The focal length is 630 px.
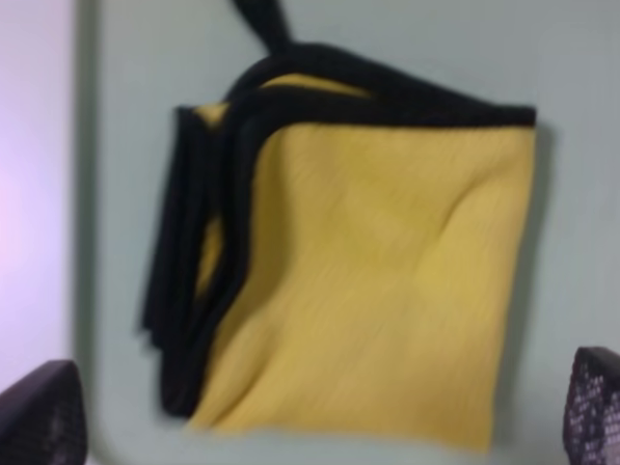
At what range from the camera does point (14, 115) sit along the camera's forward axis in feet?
0.915

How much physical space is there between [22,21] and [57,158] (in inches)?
2.47

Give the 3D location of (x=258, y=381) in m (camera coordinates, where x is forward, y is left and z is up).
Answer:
(0.258, 0.021, -0.061)

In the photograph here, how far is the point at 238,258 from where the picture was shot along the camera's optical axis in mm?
257

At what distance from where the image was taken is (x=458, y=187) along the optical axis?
0.267 m

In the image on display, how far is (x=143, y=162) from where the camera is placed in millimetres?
279

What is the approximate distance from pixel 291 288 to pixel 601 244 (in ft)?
0.464

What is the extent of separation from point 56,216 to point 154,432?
0.337 ft

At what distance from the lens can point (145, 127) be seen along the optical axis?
0.280 m

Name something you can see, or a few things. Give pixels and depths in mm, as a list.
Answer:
- tray [127,197]: 278 mm
- towel [376,289]: 268 mm

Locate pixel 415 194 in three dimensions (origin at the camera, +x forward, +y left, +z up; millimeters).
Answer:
(269, -45, 16)

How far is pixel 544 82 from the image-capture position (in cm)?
29.0

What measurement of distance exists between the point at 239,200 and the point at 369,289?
66 millimetres

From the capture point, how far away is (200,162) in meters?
0.263

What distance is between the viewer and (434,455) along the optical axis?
27.6 cm
